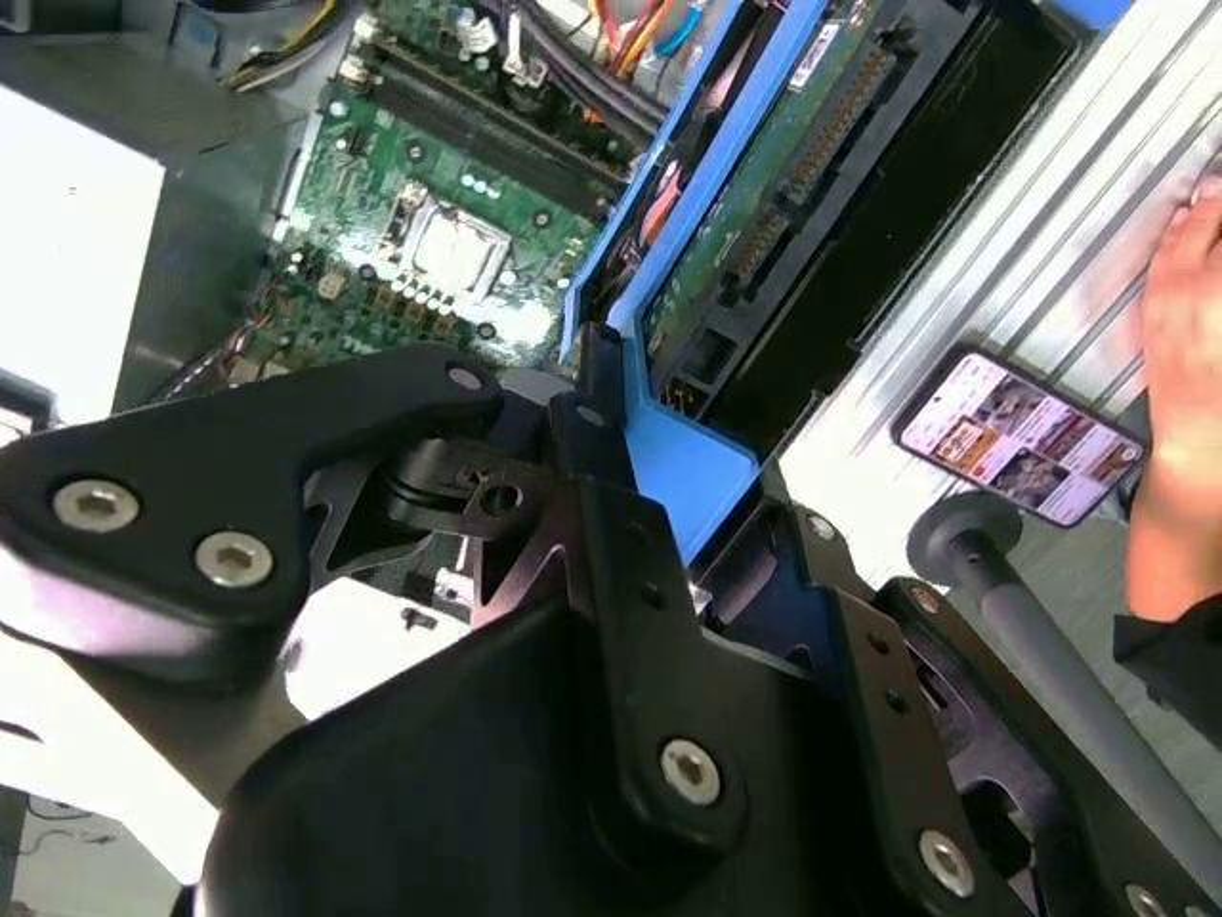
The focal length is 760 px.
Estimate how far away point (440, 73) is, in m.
0.37
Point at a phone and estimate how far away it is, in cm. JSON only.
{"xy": [990, 425], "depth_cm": 48.3}
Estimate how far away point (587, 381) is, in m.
0.13
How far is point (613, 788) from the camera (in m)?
0.06
